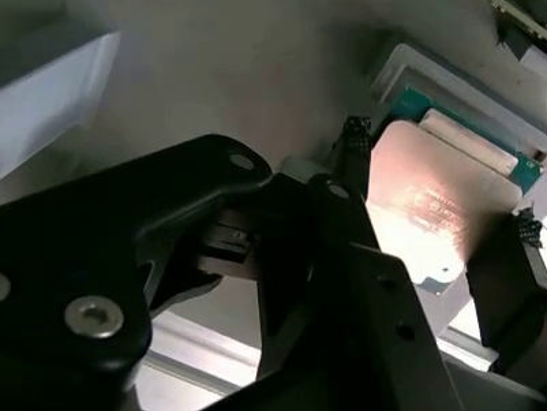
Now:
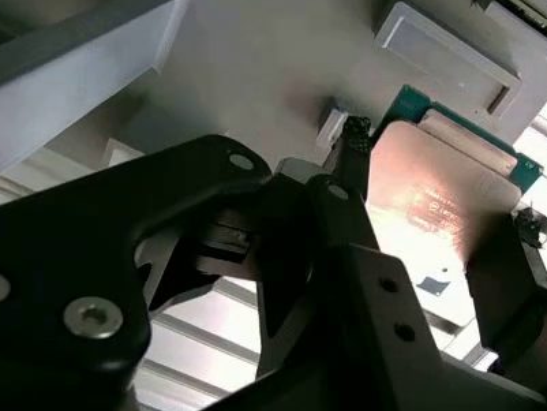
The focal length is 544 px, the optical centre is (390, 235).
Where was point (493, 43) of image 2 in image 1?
[523, 92]
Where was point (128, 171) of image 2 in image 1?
on the gripper
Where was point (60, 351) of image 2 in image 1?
on the gripper
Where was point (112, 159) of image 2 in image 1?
hidden
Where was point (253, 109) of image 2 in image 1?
hidden
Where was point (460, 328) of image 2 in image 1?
out of view
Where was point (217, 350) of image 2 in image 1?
out of view
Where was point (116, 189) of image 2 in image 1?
on the gripper
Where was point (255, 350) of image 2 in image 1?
out of view
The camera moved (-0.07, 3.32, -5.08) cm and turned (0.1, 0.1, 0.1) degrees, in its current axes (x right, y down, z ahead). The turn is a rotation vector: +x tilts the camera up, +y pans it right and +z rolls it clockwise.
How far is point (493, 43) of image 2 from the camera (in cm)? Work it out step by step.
In image 1: (523, 92)
Lens distortion: small
Corrected for the turn = (523, 92) rotated by (-0.1, -0.1, -0.1) degrees = (522, 93)
Parallax in y = 93 - 43 = 50 px
Pixels from centre = 93 - 235 = -142 px
Depth = (focal length × move down - pixels from centre × move ahead) / parallax = (544 × 3.32 - (-142) × (-5.08)) / 50 = (1806.08 - 721.36) / 50 = 1084.72 / 50 = 21.7 cm
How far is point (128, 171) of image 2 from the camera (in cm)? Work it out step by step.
In image 1: it moves with the camera, so can't triangulate
Estimated depth ≈ 9.0 cm
